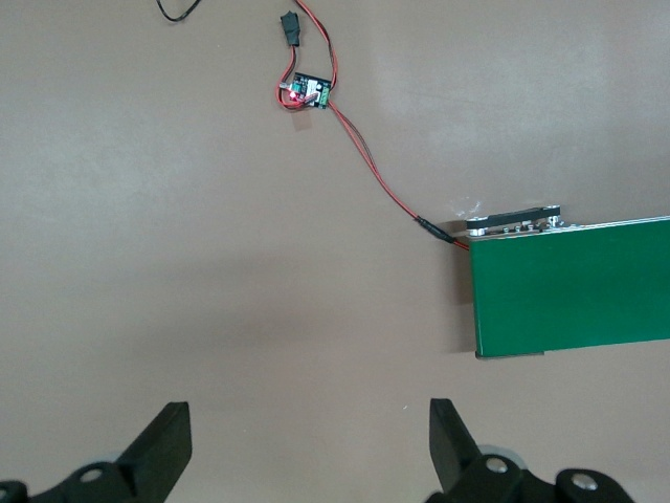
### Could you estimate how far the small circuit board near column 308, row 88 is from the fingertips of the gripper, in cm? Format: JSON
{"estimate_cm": 44.9}

